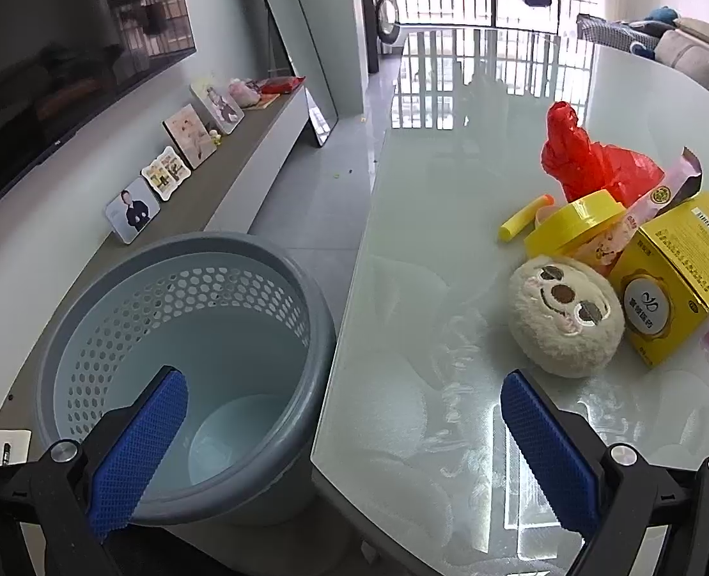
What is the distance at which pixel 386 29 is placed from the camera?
2869 mm

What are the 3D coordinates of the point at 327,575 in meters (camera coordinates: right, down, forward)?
(-0.028, 0.324, 0.351)

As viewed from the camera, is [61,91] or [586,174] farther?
[61,91]

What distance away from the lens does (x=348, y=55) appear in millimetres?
2049

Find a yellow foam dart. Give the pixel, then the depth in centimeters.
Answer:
(526,215), 27.5 centimeters

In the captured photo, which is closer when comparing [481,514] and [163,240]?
[481,514]

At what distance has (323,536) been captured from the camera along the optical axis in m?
0.379

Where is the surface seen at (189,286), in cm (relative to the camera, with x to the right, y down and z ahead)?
(-16.9, 0.0, 37.8)

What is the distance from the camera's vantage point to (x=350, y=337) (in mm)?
233

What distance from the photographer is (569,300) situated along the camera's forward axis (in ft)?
0.587

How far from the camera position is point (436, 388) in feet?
0.667

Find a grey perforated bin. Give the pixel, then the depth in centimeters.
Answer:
(192, 363), 42.6 centimeters

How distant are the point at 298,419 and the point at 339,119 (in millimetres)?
2373

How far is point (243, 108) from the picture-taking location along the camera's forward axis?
1.497 m

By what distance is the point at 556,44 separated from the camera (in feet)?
2.552

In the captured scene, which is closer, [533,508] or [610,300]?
[533,508]

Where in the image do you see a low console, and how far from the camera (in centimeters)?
[216, 178], 111.5 centimeters

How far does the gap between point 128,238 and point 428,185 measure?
869 millimetres

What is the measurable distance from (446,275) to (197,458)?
38.4 cm

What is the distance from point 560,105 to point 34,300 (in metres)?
1.013

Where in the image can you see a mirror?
[280, 18]
